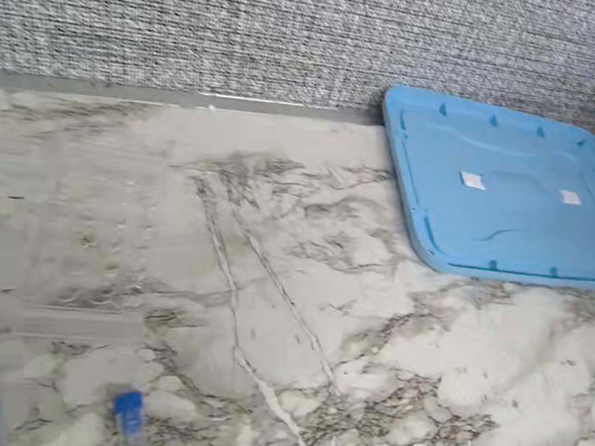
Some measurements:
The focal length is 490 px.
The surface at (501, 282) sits 46 cm from the camera.
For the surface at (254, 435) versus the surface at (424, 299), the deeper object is the surface at (424, 299).
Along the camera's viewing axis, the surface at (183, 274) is 38 cm out.
